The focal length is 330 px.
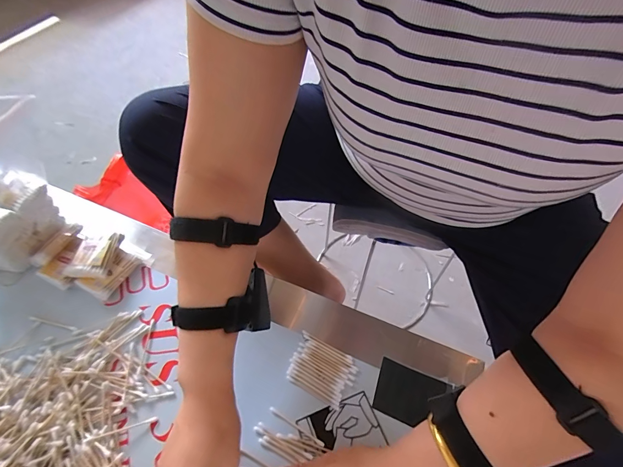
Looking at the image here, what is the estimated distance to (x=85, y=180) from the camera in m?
1.376

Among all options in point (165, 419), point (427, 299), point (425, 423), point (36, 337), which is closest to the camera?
point (425, 423)

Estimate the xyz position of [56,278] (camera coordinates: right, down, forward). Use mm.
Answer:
(-355, 63, 454)

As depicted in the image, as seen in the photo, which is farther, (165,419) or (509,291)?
(509,291)

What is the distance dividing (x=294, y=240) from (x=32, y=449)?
16.36 inches

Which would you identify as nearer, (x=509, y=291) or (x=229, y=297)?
(x=229, y=297)

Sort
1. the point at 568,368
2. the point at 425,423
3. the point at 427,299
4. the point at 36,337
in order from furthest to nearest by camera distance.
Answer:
the point at 427,299
the point at 36,337
the point at 425,423
the point at 568,368

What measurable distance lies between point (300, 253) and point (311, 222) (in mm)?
546

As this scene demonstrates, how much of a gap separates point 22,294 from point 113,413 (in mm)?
243

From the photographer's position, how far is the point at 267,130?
11.17 inches

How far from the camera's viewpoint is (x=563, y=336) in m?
0.234

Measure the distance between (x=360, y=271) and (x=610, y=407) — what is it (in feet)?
2.587

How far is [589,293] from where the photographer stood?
22.5 cm

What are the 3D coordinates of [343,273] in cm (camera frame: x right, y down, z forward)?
(9.9, 12.3, 100.4)

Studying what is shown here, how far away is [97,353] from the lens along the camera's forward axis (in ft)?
1.359

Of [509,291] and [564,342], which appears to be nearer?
[564,342]

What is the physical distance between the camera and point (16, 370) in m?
0.400

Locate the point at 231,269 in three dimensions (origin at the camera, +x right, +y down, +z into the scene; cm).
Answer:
(-7.6, 3.4, 30.8)

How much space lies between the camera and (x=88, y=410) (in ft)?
1.238

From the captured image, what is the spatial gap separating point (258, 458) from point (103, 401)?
19.4 cm

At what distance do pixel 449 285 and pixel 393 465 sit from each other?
76.0cm

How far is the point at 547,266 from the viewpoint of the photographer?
42.8 cm

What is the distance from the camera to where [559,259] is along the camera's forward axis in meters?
0.419
